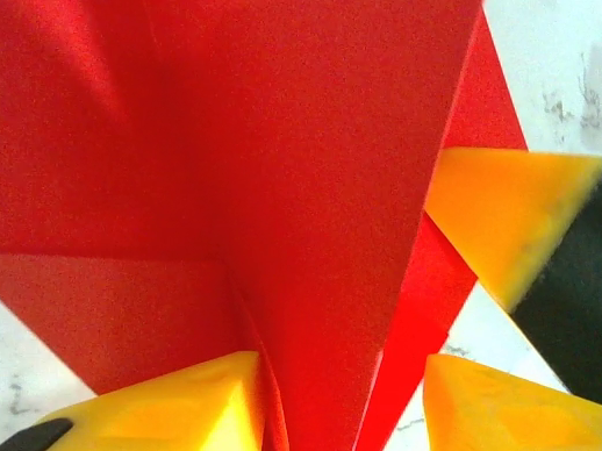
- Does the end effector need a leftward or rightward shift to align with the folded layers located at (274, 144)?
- Left
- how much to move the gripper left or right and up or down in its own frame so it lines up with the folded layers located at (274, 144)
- Left 1.3 cm, up 4.6 cm
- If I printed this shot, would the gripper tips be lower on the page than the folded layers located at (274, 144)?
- Yes
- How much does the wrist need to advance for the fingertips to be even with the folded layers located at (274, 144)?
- 1.3 cm
